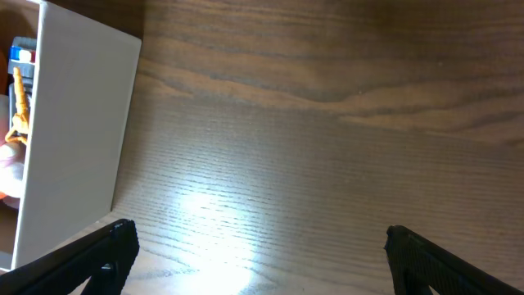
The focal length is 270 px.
Counting only the direction the gripper points, the orange toy at x=20, y=118 is ahead of the jaw tips by 12.2 centimeters.
To face the orange toy at x=20, y=118 head-on, the hand should translate 18.7 centimeters left and 0.6 centimeters up.
